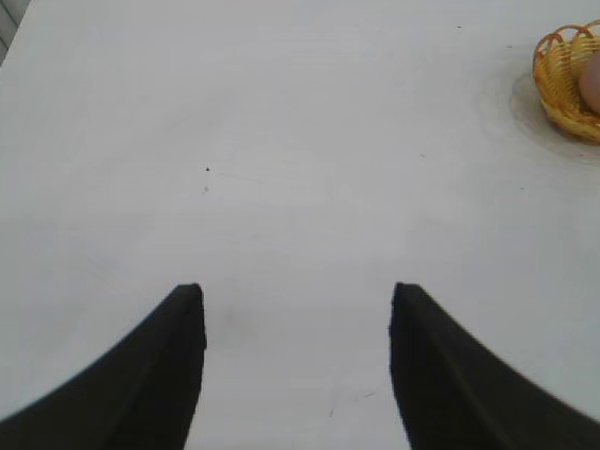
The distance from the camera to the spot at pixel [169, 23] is 53.4 centimetres.
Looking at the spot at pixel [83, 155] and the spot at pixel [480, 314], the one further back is the spot at pixel [83, 155].
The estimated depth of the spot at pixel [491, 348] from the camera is 34.8 centimetres.
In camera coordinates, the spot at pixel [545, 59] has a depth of 44.2 centimetres.
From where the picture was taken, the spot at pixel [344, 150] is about 44.2 centimetres away.
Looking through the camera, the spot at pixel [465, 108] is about 46.4 centimetres away.
